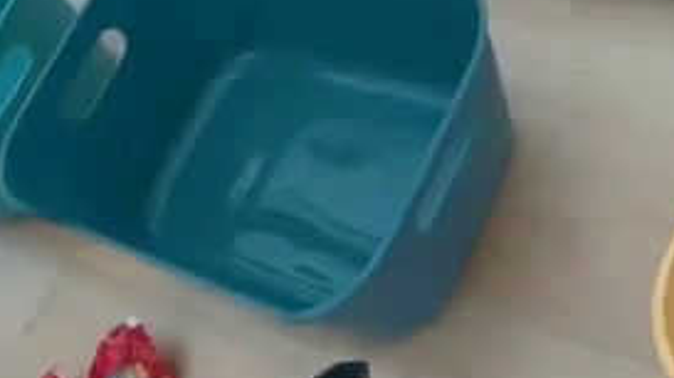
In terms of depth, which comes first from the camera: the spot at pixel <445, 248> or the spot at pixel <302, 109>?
spot at pixel <445, 248>

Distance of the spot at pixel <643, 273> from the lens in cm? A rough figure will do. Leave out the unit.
29

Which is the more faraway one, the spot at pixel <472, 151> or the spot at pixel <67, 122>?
spot at pixel <67, 122>

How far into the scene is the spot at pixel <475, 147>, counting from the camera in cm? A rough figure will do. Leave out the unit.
29

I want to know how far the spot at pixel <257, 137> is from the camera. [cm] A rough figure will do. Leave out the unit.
42

